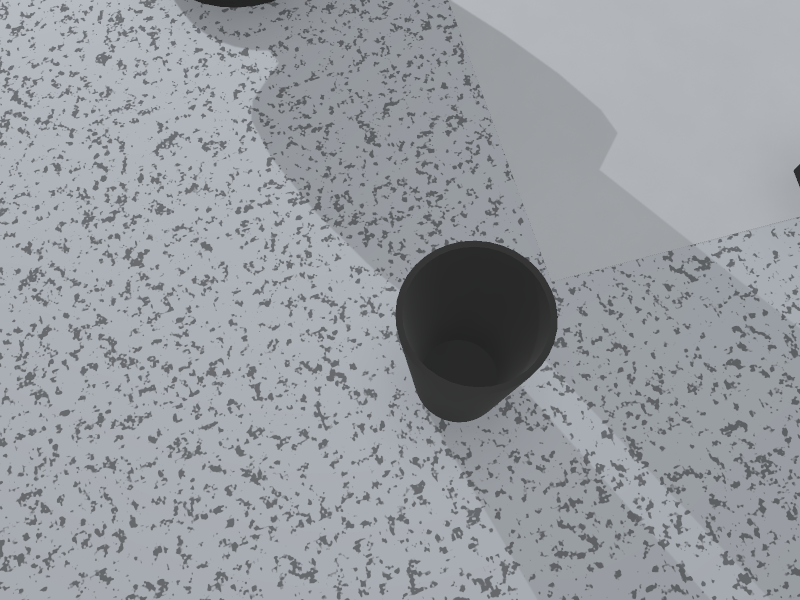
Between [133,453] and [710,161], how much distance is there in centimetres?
37.7

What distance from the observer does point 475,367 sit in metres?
0.45

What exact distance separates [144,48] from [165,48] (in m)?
0.01

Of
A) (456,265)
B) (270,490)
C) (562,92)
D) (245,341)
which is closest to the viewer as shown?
(456,265)

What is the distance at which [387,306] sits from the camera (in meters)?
0.46

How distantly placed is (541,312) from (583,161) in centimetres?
17.1

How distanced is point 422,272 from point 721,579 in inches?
8.85

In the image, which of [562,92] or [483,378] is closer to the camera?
[483,378]

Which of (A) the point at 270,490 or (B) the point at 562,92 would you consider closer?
(A) the point at 270,490

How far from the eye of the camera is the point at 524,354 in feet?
1.27

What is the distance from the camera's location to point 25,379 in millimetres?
447

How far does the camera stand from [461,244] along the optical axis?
1.173 feet

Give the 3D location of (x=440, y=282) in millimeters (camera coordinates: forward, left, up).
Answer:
(381, -19, 8)

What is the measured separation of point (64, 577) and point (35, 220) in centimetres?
20.5

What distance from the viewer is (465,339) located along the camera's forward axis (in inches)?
17.71

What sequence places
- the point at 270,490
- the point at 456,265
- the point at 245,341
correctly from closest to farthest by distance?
the point at 456,265, the point at 270,490, the point at 245,341

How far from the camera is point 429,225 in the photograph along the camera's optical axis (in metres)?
0.48

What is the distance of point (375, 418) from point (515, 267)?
0.424 feet

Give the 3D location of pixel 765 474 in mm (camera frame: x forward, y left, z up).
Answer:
(431, -194, -93)

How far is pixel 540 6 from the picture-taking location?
0.54 meters

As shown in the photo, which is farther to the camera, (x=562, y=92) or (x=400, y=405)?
(x=562, y=92)

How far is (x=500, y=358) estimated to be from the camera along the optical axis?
0.43m

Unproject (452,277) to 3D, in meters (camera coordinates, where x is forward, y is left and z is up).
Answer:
(0.381, -0.025, 0.011)
